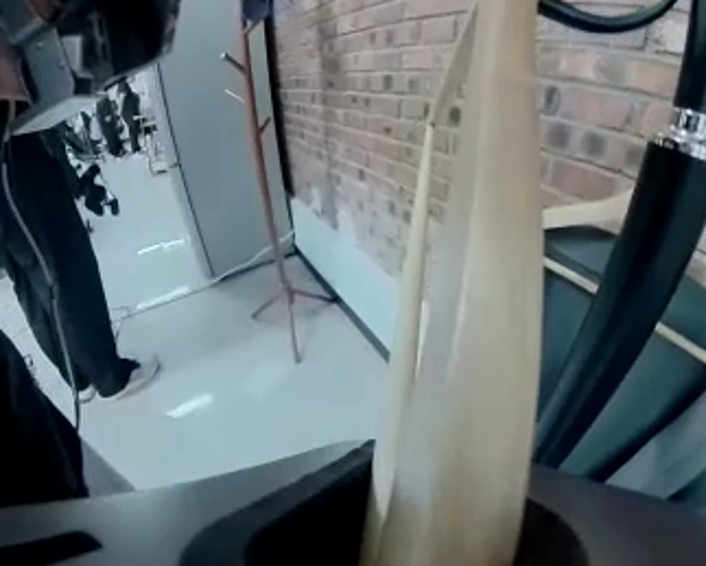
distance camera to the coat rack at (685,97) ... 10.8 cm.
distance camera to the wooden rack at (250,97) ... 95.9 cm.
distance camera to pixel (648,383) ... 23.4 cm.
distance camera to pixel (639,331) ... 18.1 cm.
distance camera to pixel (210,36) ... 122.3 cm.
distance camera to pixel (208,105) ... 137.3 cm.
